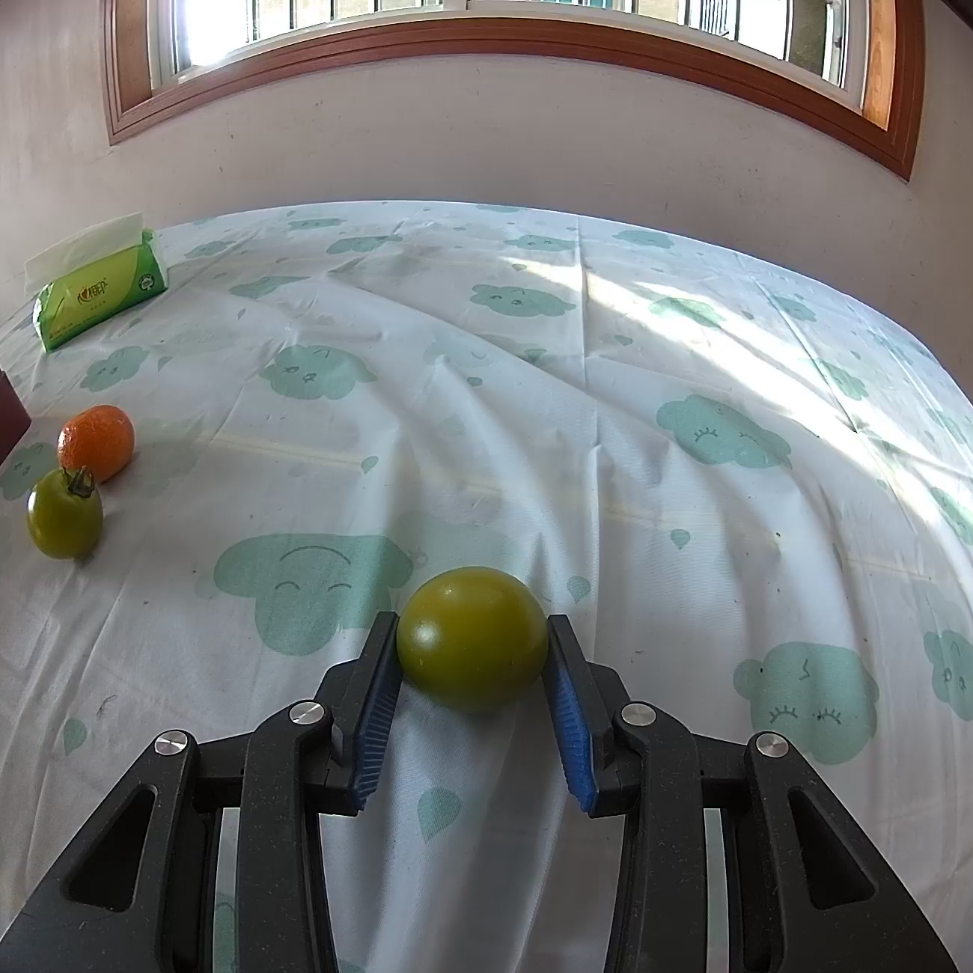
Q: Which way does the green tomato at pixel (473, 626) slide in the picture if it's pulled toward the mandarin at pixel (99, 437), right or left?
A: left
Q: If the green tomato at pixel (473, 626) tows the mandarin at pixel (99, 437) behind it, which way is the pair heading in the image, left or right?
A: right
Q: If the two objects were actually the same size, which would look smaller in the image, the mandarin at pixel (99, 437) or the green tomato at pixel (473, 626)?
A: the mandarin
